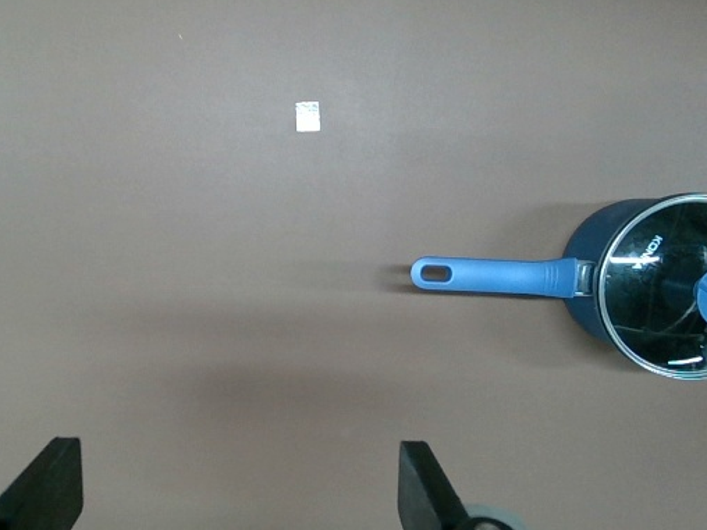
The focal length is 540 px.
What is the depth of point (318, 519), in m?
0.611
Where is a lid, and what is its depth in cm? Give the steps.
Position in the image: (652, 296)
Opposite edges: (658, 203), (658, 372)
Apparent span = 372 − 203 = 169 px
True span ≈ 15.8 cm
Distance from the camera = focal length × true span ÷ apparent span = 540 × 15.8 ÷ 169 = 50.5 cm
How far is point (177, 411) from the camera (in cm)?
60.6
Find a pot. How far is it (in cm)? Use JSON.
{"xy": [636, 271], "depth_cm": 49.2}
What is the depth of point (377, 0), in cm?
55.6
